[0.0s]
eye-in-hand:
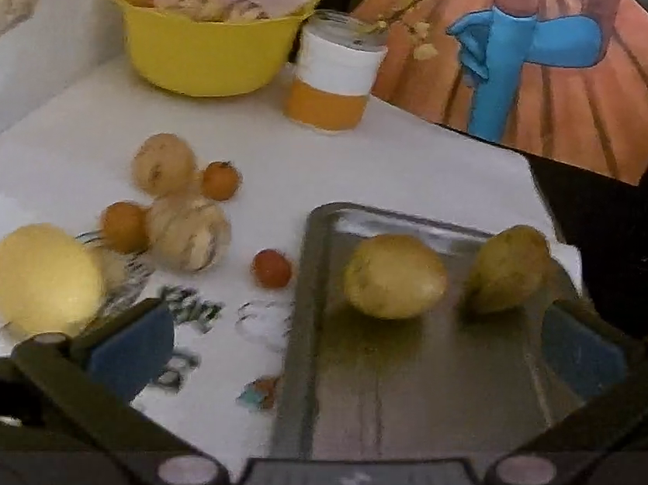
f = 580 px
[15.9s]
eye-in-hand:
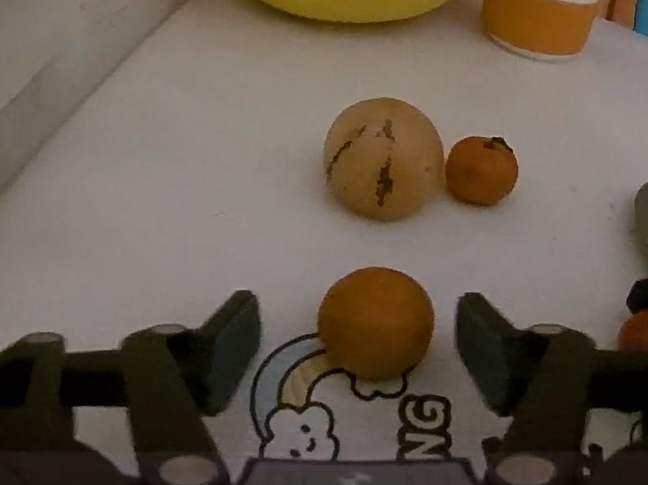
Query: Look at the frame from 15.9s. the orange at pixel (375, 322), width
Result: About 1.3 inches
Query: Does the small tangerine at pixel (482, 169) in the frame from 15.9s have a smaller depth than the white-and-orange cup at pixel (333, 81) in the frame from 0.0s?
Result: Yes
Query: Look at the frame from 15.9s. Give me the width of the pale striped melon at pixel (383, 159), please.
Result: About 1.8 inches
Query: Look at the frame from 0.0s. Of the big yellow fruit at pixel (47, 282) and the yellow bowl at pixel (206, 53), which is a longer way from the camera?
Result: The yellow bowl
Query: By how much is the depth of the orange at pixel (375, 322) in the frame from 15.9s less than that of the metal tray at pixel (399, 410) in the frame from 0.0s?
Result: 5.2 inches
